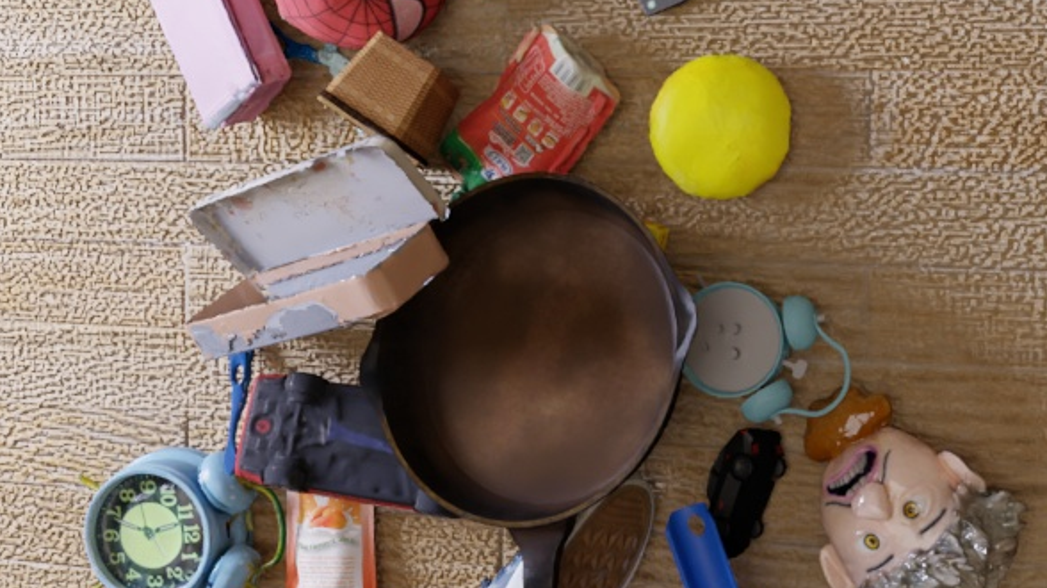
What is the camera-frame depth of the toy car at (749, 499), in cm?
107.4
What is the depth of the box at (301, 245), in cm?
108.6
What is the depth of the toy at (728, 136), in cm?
105.7
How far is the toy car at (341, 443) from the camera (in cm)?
113.5
